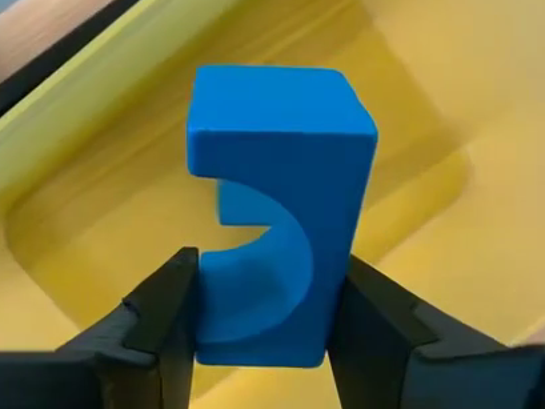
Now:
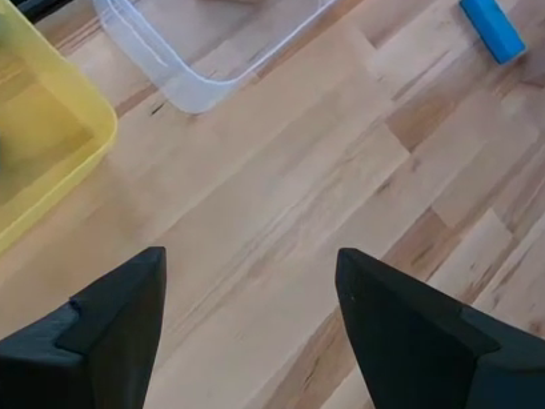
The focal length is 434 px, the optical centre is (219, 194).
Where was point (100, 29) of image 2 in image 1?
out of view
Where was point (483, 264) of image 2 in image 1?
out of view
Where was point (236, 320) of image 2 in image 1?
out of view
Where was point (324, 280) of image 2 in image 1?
out of view
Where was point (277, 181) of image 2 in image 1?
out of view
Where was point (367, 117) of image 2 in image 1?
out of view
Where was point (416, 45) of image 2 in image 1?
out of view
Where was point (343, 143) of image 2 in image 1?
out of view
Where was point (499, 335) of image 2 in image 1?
on the gripper
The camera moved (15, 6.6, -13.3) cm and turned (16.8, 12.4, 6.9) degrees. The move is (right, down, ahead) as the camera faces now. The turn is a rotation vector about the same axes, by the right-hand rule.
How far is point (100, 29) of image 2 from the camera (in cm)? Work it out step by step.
Match in image 1: out of view, so can't triangulate
Depth by eye ≈ 33.3 cm
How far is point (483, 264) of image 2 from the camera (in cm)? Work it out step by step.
Match in image 1: out of view, so can't triangulate
Depth by eye ≈ 38.0 cm
